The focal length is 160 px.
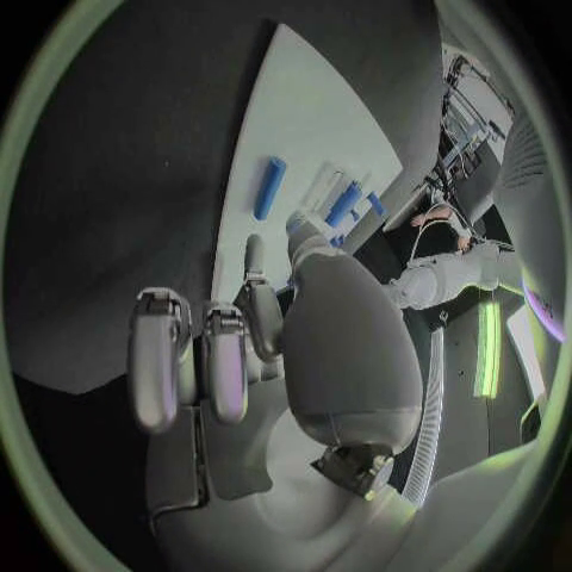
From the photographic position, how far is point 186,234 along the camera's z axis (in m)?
0.130

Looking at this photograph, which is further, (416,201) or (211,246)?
(416,201)

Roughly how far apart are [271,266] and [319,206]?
12.5cm

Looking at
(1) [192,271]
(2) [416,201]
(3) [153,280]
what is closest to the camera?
(3) [153,280]

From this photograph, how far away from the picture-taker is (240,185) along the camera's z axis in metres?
0.122

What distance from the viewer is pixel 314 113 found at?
4.02 inches

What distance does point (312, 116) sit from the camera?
0.103 meters

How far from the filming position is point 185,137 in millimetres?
72

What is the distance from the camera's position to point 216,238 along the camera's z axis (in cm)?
16.2

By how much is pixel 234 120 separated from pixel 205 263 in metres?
0.134

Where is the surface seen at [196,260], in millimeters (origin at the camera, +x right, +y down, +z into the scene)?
(-97, -23, 165)

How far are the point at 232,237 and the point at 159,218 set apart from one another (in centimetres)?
8.1

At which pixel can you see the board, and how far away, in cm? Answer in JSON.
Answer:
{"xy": [323, 131], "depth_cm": 12.1}

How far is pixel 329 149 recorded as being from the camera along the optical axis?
142 mm

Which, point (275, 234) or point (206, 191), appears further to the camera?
point (275, 234)

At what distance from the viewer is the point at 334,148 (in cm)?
14.4

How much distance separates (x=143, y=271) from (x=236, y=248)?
0.106m

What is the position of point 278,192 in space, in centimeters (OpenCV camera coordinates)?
(-0.4, -7.7, 15.5)
